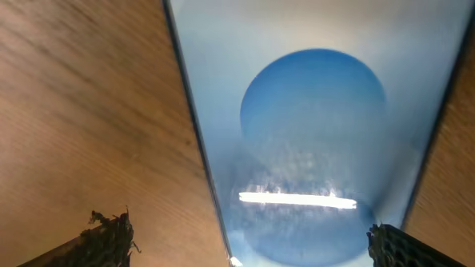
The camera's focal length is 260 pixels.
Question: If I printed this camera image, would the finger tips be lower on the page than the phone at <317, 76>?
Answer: Yes.

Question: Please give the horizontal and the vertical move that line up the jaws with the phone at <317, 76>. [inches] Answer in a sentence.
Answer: In its own frame, the gripper should go toward the phone at <317, 76> by 0.8 in to the right and 2.2 in up.

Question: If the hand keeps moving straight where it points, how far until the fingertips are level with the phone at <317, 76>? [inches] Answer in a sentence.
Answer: The forward distance from the fingertips along the tool axis to the phone at <317, 76> is 0.5 in.

